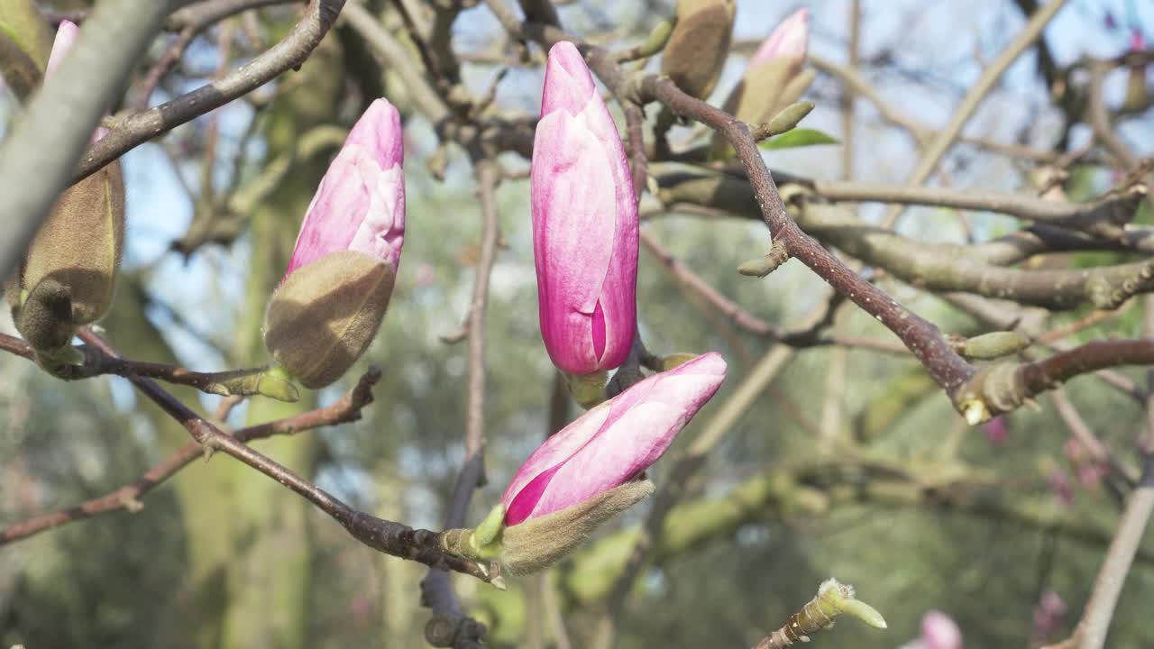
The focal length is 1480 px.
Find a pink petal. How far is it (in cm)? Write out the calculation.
Location: (613, 442)
Opposite edges: (507, 513), (724, 362)
Size in pixels = sqrt((724 - 507)^2 + (513 - 362)^2) = 264 px
Physical size ≈ 5.8 cm
Depth = focal length * physical size / size in pixels = 1480 * 5.8 / 264 = 32.5 cm
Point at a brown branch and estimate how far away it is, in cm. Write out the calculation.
Location: (310, 492)
Opposite edges: (82, 336), (498, 582)
Size in pixels = sqrt((498 - 82)^2 + (582 - 336)^2) = 483 px
Physical size ≈ 11.1 cm
Depth = focal length * physical size / size in pixels = 1480 * 11.1 / 483 = 34.0 cm
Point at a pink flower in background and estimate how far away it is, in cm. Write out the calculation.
Location: (583, 222)
Opposite edges: (567, 41), (592, 372)
Size in pixels = sqrt((592 - 567)^2 + (372 - 41)^2) = 332 px
Physical size ≈ 7.8 cm
Depth = focal length * physical size / size in pixels = 1480 * 7.8 / 332 = 34.8 cm
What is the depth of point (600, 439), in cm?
32.4
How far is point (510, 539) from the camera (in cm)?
32.1
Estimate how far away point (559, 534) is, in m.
0.319
